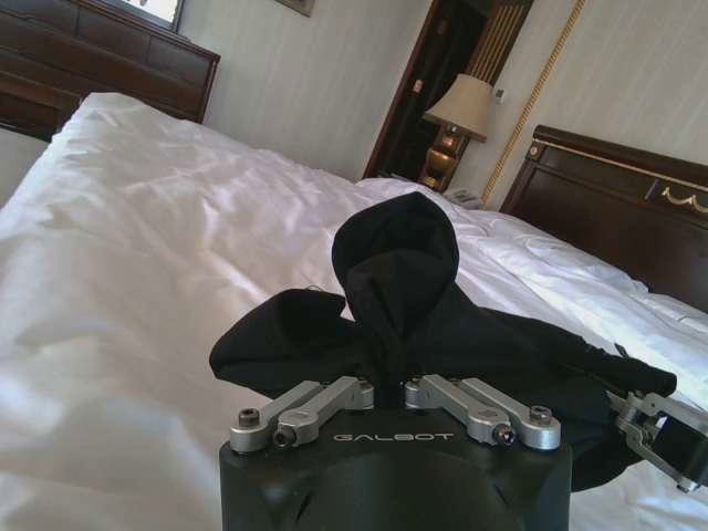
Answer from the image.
Input: For this image, is the spot at 518,47 less than 6 feet away from the camera?
a: No b: Yes
Output: a: No
Input: camera to the spot at 129,175 distance pls
a: 4.8 feet b: 1.2 feet c: 2.4 feet
Output: c: 2.4 feet
Input: Give me the range from the camera to the spot at 131,492.
a: 7.4 feet b: 3.4 feet c: 1.6 feet d: 0.7 feet
Output: d: 0.7 feet
Input: Looking from the camera, how much further away is the spot at 274,61 than the spot at 679,163?
a: 5.0 feet b: 14.0 feet c: 8.4 feet d: 23.3 feet
Output: a: 5.0 feet
Input: Work out whether the spot at 68,23 or the spot at 468,215 is the more distant one.
a: the spot at 468,215 b: the spot at 68,23
Output: b: the spot at 68,23
